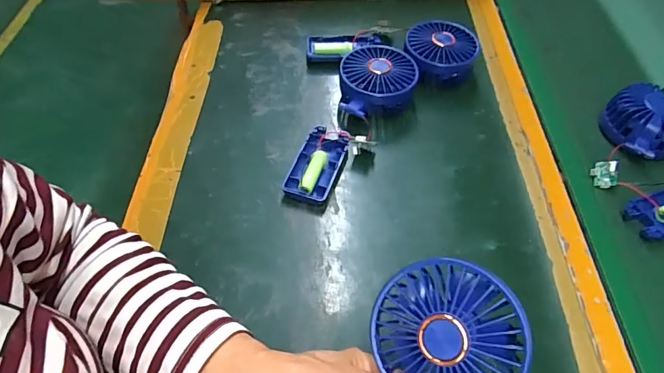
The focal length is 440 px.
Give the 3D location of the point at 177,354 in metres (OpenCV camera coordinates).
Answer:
(-0.093, 0.101, 0.264)

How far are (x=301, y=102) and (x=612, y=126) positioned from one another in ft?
1.165

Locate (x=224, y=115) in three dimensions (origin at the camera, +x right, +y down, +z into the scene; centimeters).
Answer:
(-12.2, -8.1, 50.0)

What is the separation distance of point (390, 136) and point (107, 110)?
137.0cm

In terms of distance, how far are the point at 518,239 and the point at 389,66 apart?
0.227 m

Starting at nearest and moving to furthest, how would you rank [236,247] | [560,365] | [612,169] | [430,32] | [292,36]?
[560,365] → [236,247] → [612,169] → [430,32] → [292,36]

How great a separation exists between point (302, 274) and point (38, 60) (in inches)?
68.94

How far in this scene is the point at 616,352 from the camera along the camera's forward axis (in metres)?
0.350

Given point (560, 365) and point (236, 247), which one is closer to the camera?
point (560, 365)

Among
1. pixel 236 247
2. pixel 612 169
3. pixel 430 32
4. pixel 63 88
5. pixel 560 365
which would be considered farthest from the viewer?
pixel 63 88

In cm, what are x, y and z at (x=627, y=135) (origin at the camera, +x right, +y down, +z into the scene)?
(32.3, -5.6, 48.0)

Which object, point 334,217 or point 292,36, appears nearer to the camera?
point 334,217

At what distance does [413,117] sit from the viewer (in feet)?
1.700

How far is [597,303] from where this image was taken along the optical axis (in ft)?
1.236

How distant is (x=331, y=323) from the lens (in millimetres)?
355

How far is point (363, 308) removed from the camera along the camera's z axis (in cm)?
36.0

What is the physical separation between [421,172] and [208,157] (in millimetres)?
225

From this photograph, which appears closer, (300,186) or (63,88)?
(300,186)

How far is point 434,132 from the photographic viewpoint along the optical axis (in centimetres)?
49.8

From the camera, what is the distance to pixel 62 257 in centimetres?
29.6

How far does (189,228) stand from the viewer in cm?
40.5

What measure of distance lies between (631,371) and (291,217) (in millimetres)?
306

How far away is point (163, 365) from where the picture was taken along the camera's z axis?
0.264m
